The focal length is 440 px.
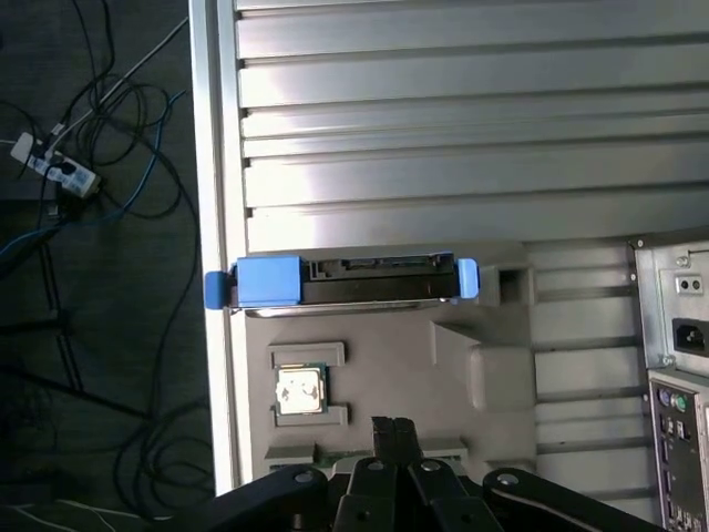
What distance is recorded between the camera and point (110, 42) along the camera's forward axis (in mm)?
1172

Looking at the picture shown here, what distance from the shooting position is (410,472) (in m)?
0.11

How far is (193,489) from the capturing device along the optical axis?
1170 millimetres

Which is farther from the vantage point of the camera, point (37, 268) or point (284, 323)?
point (37, 268)

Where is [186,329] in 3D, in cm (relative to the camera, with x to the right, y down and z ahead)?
(-44.9, 15.7, 117.2)

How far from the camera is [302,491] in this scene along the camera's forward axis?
10.3 cm

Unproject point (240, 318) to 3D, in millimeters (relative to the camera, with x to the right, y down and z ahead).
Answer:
(-89, 37, 345)

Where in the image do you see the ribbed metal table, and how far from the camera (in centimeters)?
(443, 133), 34.7 centimeters

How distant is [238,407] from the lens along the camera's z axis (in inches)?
13.52

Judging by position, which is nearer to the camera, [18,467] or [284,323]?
[284,323]

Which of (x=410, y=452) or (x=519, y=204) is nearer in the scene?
(x=410, y=452)

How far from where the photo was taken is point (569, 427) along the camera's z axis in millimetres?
342

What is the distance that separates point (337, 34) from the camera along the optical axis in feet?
1.14

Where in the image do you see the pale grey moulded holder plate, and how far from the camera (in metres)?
[410, 356], 0.335 metres

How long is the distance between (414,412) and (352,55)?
0.931ft

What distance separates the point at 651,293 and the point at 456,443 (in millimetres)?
188

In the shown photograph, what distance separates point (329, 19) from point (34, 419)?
4.327ft

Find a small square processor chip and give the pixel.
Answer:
[298, 391]

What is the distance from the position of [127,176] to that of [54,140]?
0.21 metres

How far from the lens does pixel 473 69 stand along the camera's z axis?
0.35m
